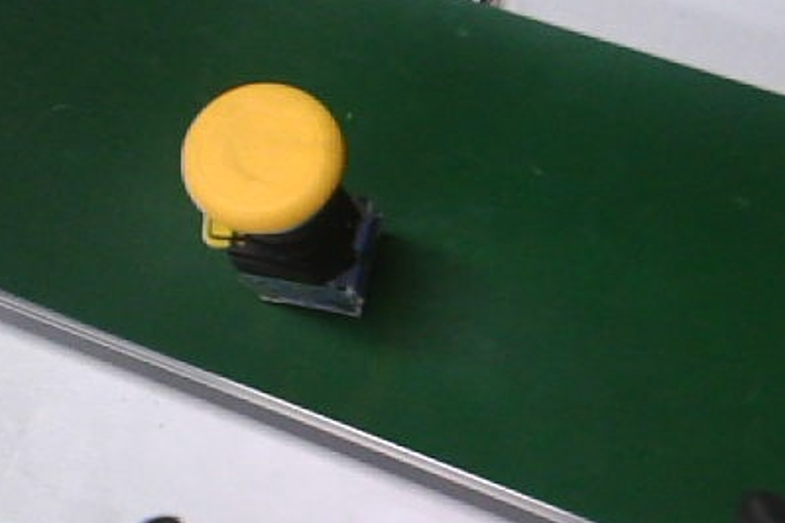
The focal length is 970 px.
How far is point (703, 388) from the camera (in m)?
0.28
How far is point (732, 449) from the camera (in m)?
0.27
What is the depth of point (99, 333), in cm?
29.1
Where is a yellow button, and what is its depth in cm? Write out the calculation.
Location: (264, 150)
Edges: (205, 215), (318, 102)
Apparent size = √((318 − 205)² + (215 − 102)²) = 160 px
Real size ≈ 3.6 cm
Distance from the camera = focal length × real size ÷ apparent size = 970 × 3.6 ÷ 160 = 21.8 cm
